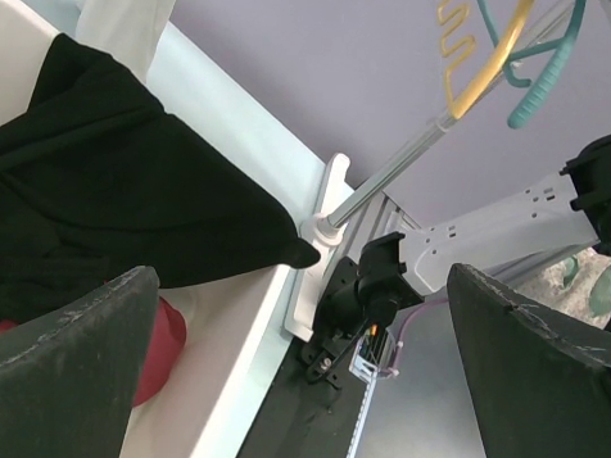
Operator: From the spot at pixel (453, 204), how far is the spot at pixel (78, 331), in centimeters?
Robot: approximately 83.4 cm
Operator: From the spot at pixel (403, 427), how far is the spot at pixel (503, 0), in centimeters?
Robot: approximately 58.5 cm
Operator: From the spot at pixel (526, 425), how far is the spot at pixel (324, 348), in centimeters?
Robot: approximately 53.5 cm
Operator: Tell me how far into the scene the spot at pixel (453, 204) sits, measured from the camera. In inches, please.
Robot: approximately 34.4 in
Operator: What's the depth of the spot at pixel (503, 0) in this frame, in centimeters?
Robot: approximately 66.8 cm
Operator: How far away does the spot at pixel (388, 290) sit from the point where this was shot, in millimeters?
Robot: approximately 580 mm
